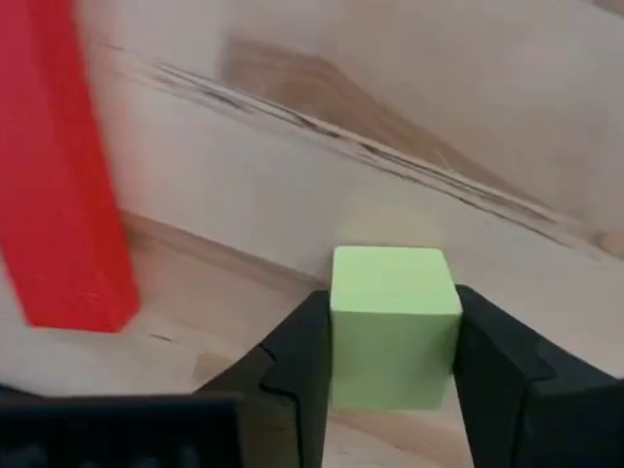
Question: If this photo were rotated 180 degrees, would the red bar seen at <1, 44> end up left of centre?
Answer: no

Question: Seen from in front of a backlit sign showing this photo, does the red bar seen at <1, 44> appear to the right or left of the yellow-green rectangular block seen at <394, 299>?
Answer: left

